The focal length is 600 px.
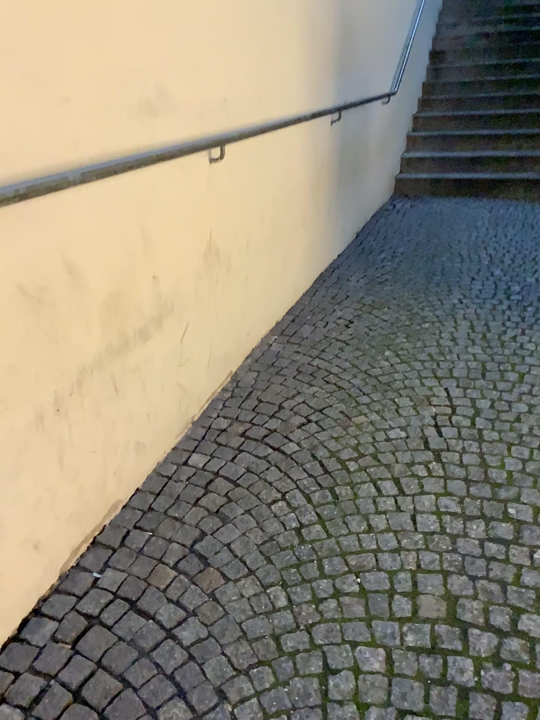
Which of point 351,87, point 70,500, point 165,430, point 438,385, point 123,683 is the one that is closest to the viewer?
point 123,683

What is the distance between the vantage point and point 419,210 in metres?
4.81

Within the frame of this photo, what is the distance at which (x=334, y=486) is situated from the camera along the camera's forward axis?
1.68m

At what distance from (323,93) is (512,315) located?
4.99 ft

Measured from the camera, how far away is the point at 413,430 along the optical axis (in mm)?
1948

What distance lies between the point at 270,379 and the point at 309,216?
1.19m

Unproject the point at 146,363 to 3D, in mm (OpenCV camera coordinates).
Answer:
(-350, 31, 1704)

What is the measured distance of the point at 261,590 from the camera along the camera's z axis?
135 cm

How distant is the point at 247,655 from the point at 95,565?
1.46ft

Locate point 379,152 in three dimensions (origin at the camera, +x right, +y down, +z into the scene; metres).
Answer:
(0.90, -1.63, 4.84)

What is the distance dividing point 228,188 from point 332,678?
5.24 feet

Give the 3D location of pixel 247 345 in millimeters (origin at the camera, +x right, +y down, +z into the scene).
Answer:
(-89, -26, 2490)

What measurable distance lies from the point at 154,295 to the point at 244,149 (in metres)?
0.85

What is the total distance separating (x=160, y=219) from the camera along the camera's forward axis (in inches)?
67.4

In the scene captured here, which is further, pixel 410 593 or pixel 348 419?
pixel 348 419

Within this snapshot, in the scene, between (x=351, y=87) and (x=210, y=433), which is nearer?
(x=210, y=433)

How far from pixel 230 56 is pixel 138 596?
1.71 metres

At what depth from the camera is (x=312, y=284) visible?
10.7 feet

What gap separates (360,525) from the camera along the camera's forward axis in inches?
60.3

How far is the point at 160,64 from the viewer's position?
5.32 feet

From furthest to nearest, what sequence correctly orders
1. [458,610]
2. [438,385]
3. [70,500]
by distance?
[438,385] → [70,500] → [458,610]

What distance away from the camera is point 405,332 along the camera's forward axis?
2.68m

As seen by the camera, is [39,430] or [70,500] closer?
[39,430]
